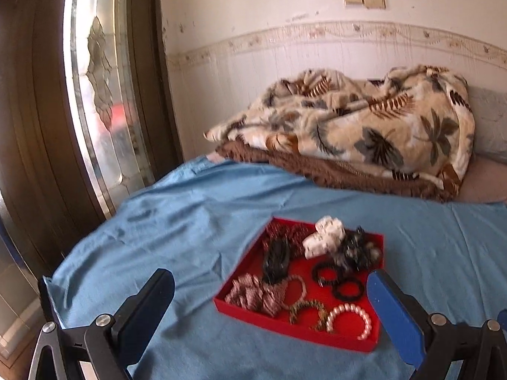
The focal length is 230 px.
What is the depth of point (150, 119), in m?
1.011
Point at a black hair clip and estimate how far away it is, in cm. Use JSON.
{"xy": [277, 259], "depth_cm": 37.1}
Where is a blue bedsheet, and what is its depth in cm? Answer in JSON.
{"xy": [184, 237], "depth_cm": 49.0}
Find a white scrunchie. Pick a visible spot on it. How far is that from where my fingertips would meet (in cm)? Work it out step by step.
Where the fingertips would meet: at (270, 263), depth ≈ 13.1 cm
White scrunchie: at (323, 239), depth ≈ 36.4 cm
Forward = object depth - fingertip depth = 36.4 - 13.1 = 23.3 cm
Right of the fingertips ≈ 8.6 cm
Down from the fingertips ≈ 2.3 cm
Total distance = √(forward² + right² + down²) = √(23.3² + 8.6² + 2.3²) = 24.9 cm
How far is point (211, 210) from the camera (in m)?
0.566
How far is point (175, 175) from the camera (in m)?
0.772
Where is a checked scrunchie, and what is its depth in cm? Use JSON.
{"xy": [253, 295], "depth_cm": 30.8}
